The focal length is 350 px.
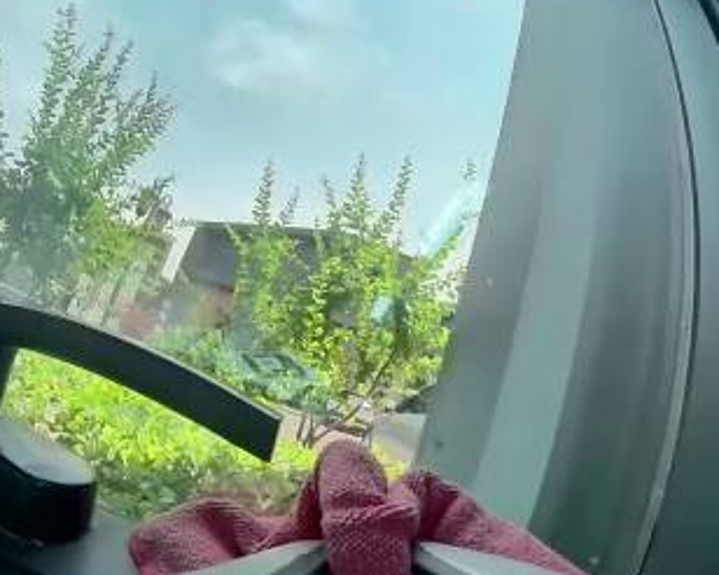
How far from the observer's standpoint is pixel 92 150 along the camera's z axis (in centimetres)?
246.2

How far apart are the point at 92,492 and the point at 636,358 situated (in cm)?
31.3

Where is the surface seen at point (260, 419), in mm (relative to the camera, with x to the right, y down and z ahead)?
(-27, 34, 87)

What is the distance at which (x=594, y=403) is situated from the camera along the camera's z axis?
0.234m

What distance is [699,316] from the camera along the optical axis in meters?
0.164

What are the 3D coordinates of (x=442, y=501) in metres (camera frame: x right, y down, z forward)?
(0.026, 0.067, 0.096)

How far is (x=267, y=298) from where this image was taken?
256.2 cm

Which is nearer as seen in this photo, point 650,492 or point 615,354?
point 650,492

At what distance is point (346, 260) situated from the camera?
2.461 m

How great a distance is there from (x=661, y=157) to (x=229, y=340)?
2.611 meters

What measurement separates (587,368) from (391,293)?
2134mm

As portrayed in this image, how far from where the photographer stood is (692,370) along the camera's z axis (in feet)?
0.508

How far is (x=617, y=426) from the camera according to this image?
0.199 meters

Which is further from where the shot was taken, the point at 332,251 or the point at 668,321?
the point at 332,251

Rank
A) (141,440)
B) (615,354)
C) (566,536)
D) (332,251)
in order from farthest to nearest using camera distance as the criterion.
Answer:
1. (332,251)
2. (141,440)
3. (615,354)
4. (566,536)

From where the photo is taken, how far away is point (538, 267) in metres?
0.570

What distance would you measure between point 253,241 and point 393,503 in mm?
2687
